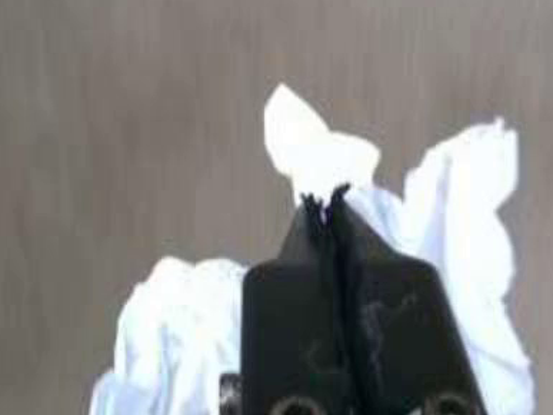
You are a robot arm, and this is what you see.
Check whether the crumpled white tissue located at (x=469, y=221) lies at a greater depth than point (x=25, y=103).
a) Yes
b) No
b

Give me the depth of point (x=280, y=19).
a) 18 in
b) 9 in
a

How far does point (x=167, y=162) lie from the point of view of this shot?
a) 16 in
b) 35 in
a

In this picture, how far from the camera is point (x=405, y=103)?
a) 31 in
b) 9 in
c) 17 in
c

